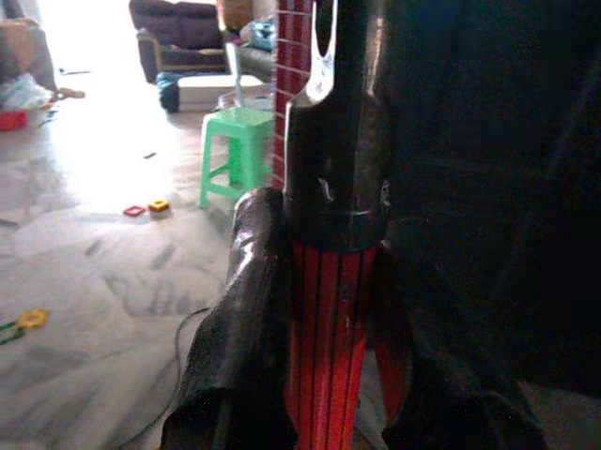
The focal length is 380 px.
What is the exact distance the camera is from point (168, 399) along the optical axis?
2.994 feet

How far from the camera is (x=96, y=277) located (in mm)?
1252

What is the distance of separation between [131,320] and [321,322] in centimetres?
116.8

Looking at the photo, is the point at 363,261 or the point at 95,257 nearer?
the point at 363,261

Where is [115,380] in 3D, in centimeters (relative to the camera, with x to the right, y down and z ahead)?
(-46.9, 38.7, 94.6)

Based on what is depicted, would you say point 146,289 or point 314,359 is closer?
point 314,359

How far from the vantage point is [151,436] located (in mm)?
847

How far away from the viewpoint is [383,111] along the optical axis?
0.067m

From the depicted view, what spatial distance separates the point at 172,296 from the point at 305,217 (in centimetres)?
122.0

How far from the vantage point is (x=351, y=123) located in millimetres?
65

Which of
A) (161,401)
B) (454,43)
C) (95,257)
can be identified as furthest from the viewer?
(95,257)

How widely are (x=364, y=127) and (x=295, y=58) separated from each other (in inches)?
29.58

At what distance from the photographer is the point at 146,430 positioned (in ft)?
2.807

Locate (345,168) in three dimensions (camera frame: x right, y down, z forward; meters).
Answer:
(0.007, -0.010, 0.068)

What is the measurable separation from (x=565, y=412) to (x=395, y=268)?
1179mm

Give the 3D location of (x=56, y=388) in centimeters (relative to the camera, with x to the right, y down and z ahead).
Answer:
(-59.5, 39.6, 91.8)

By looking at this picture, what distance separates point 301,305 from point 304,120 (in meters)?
0.041

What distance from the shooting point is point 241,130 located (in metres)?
1.455

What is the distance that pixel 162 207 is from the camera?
1.620 m

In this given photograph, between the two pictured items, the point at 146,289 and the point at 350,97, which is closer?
the point at 350,97

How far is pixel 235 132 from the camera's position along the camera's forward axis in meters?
1.470

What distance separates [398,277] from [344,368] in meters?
0.036

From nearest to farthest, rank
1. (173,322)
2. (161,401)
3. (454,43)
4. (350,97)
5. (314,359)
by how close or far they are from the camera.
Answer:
(350,97) → (314,359) → (454,43) → (161,401) → (173,322)
